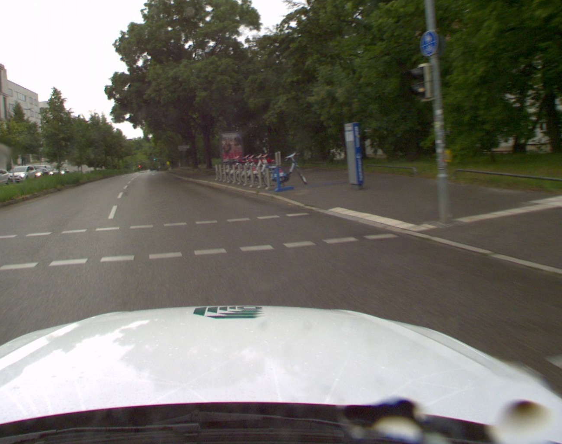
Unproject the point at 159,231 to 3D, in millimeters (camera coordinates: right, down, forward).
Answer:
(-2379, 193, 8064)

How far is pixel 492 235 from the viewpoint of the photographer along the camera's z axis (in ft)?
22.4

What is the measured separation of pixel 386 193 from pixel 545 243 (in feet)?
16.4

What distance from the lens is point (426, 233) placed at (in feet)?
23.4

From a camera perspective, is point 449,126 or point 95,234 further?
point 449,126

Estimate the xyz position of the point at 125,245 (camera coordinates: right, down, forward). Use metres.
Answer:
(-2.63, 0.41, 6.95)

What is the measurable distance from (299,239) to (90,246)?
11.4ft

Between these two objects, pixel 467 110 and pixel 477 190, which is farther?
pixel 467 110

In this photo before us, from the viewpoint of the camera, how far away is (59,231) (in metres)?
8.41

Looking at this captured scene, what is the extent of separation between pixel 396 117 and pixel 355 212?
32.8 ft

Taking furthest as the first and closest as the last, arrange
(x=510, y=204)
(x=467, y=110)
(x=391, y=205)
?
(x=467, y=110) → (x=391, y=205) → (x=510, y=204)

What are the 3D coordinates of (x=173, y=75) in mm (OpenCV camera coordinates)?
(-6501, -8602, 23673)

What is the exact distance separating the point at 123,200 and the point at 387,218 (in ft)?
31.3

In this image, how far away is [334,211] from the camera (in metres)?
9.63

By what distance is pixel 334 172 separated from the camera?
18376 mm

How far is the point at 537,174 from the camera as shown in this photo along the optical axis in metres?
11.9

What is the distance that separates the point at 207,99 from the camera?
22997 mm

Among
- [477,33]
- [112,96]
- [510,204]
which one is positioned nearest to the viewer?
[510,204]

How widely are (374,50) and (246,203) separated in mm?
9477

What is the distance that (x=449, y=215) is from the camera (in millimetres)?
7882

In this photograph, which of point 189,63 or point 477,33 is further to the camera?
point 189,63

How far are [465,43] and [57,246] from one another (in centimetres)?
1191

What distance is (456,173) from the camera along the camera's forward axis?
13279 millimetres
